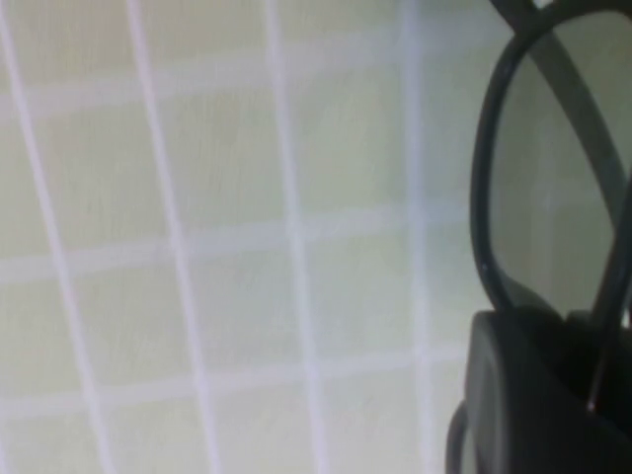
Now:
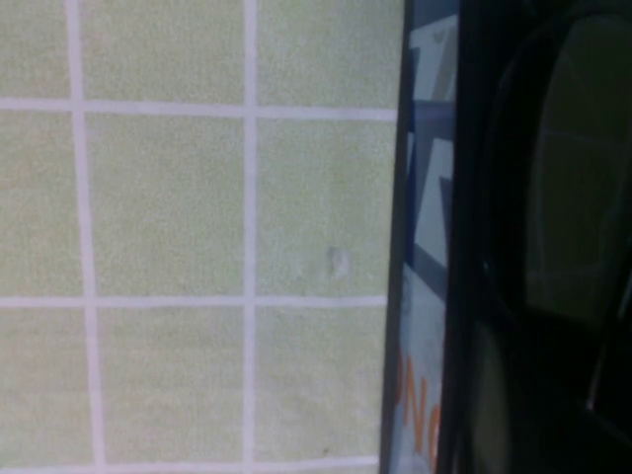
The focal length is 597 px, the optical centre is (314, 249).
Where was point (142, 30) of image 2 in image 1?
out of view
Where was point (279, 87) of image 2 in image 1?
out of view
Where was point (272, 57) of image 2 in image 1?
out of view
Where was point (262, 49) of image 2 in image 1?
out of view
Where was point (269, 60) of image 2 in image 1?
out of view
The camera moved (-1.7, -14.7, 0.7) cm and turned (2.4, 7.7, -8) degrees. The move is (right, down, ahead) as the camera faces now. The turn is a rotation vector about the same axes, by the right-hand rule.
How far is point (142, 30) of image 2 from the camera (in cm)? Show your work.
Same point in image 1: out of view, so can't triangulate
Depth ≈ 13.5 cm
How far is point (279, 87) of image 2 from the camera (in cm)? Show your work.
Same point in image 1: out of view, so can't triangulate
Depth ≈ 14.1 cm
